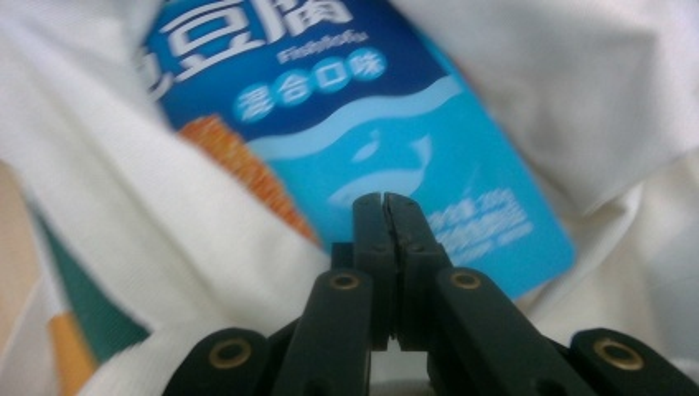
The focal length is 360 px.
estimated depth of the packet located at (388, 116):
132 mm
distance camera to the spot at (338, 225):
106 mm
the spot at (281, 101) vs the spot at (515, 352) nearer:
The spot at (515, 352)
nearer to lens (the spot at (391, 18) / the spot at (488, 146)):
The spot at (488, 146)
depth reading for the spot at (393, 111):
133 mm
